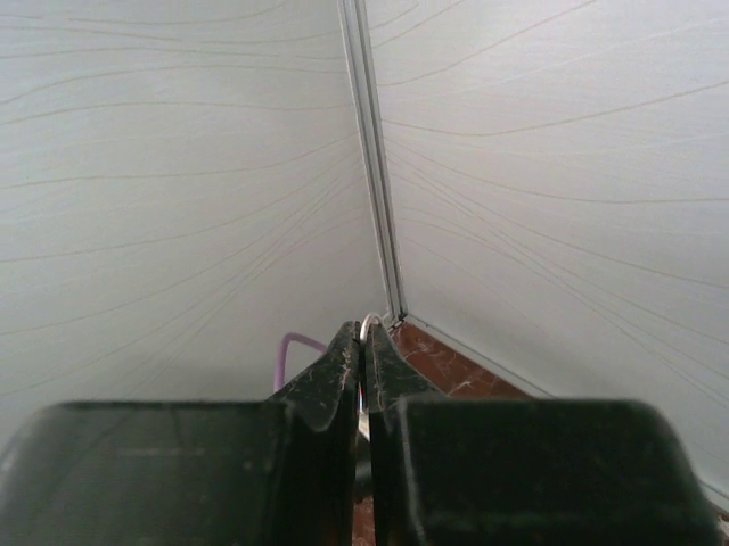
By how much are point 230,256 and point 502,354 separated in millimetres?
541

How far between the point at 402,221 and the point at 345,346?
807mm

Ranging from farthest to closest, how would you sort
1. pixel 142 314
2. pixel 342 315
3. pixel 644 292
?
pixel 342 315
pixel 142 314
pixel 644 292

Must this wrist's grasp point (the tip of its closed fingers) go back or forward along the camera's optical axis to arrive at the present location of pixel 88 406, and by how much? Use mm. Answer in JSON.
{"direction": "back", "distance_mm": 115}

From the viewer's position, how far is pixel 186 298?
72.2cm

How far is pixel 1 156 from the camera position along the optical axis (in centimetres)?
50.9

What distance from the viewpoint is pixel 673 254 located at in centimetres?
51.5

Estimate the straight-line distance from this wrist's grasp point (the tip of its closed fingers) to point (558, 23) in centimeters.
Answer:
49.7

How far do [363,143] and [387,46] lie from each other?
7.10 inches

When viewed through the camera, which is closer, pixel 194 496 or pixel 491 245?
pixel 194 496

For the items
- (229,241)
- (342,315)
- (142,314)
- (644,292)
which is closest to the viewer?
(644,292)

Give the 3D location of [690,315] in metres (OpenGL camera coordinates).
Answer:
(0.393, -0.048, -0.537)

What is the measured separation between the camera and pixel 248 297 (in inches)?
31.51

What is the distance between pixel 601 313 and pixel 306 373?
2.122 ft

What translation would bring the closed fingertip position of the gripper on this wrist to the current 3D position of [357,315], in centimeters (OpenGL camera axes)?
(-1.8, -7.0, -86.1)

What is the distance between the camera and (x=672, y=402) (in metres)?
0.62

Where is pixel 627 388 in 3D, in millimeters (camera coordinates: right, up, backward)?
(394, -170, -673)

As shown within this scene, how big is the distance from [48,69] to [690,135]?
700mm

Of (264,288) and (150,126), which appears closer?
(150,126)

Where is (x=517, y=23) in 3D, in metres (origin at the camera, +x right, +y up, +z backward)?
(0.176, 0.298, -0.520)

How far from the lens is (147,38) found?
556mm

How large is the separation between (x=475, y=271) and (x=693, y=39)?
0.47 m

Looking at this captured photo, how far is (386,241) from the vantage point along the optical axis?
959mm

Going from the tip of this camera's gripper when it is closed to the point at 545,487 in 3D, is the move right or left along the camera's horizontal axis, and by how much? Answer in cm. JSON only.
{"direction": "right", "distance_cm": 1.8}

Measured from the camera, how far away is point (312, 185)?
799mm

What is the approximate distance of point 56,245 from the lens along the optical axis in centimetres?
57.6

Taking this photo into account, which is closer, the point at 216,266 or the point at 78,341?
the point at 78,341
